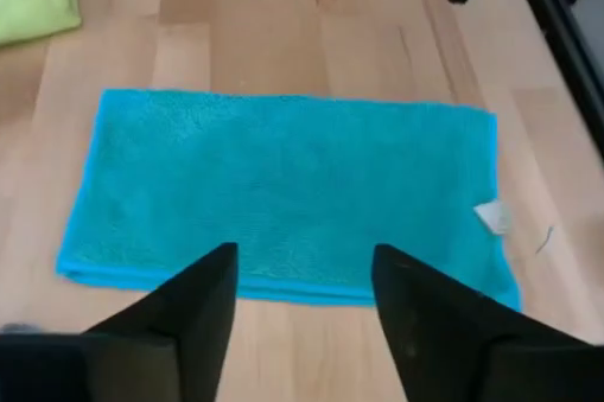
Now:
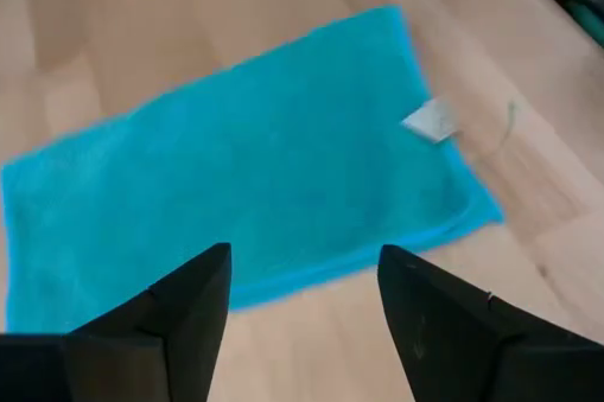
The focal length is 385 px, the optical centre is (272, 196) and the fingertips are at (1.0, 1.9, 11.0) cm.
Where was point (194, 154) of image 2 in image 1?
[290, 157]
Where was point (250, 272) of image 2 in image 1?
[307, 274]
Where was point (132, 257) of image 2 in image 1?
[205, 221]
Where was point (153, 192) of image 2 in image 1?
[244, 173]
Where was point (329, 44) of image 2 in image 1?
[432, 121]
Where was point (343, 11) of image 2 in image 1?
[446, 98]
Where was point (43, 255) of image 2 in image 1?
[118, 185]
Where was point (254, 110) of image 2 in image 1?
[354, 145]
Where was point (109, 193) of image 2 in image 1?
[203, 158]
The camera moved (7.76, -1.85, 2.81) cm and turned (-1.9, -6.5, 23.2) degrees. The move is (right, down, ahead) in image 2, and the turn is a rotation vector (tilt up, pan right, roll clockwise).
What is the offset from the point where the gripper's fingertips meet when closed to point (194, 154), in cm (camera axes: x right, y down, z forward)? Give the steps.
In image 1: (290, 157)
Lens distortion: small
With the camera's turn undone = (290, 157) rotated by (1.9, 6.5, -23.2) degrees = (313, 131)
Shift in x = 313 - 194 = 119 px
Pixels from centre = 313 - 272 = 41 px
Depth = (focal length * move right - pixels from centre * move ahead) / shift = (385 * 7.76 - 41 * 2.81) / 119 = (2987.6 - 115.21) / 119 = 2872.39 / 119 = 24.1 cm
Right of the camera = (x - centre x) * depth / focal length = (194 - 272) * 24.1 / 385 = -4.9 cm
Down from the camera = (y - centre y) * depth / focal length = (154 - 196) * 24.1 / 385 = -2.6 cm
Offset = (right, down, depth) - fingertips = (-4.9, -2.6, 24.1) - (1.0, 1.9, 11.0) = (-5.9, -4.5, 13.1) cm
Would closing now pinch that exact spot? no
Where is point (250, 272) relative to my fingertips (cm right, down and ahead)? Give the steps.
In image 1: (307, 274)
Lens distortion: small
With the camera's turn undone = (307, 274) rotated by (1.9, 6.5, -23.2) degrees = (376, 233)
Shift in x = 376 - 250 = 126 px
Pixels from centre = 376 - 272 = 104 px
Depth = (focal length * move right - pixels from centre * move ahead) / shift = (385 * 7.76 - 104 * 2.81) / 126 = (2987.6 - 292.24) / 126 = 2695.36 / 126 = 21.4 cm
Right of the camera = (x - centre x) * depth / focal length = (250 - 272) * 21.4 / 385 = -1.2 cm
Down from the camera = (y - centre y) * depth / focal length = (272 - 196) * 21.4 / 385 = 4.2 cm
Offset = (right, down, depth) - fingertips = (-1.2, 4.2, 21.4) - (1.0, 1.9, 11.0) = (-2.2, 2.3, 10.4) cm
Would closing now pinch that exact spot? no
